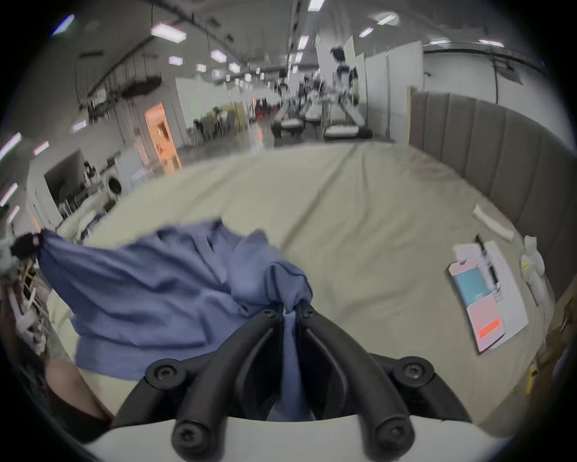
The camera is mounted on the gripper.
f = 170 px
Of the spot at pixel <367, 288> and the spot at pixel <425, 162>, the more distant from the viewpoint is the spot at pixel <425, 162>.
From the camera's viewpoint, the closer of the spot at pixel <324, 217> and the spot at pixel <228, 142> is the spot at pixel <324, 217>.
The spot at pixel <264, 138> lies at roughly 157.2 in from the camera.
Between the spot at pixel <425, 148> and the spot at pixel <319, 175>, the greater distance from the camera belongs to the spot at pixel <425, 148>.
